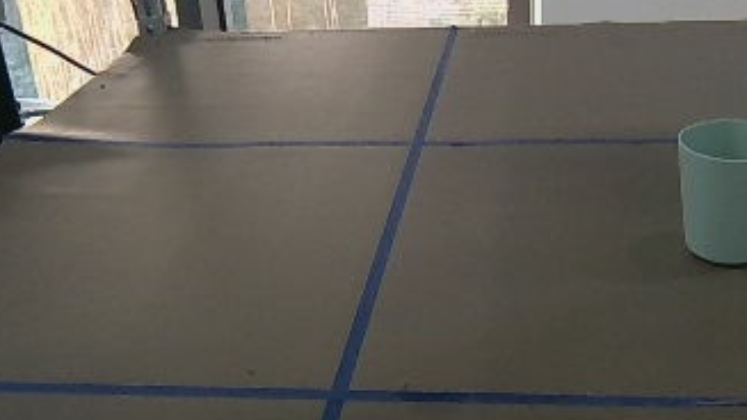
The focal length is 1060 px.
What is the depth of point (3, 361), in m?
0.670
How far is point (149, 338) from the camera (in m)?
0.687
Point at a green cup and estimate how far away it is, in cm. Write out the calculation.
Pixel: (734, 158)
Endpoints: (736, 119), (736, 263)
Apparent size = 263 - 119 = 144 px
Actual size ≈ 10.5 cm
Depth = focal length * actual size / apparent size = 1060 * 10.5 / 144 = 77.3 cm
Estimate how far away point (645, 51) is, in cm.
118.4
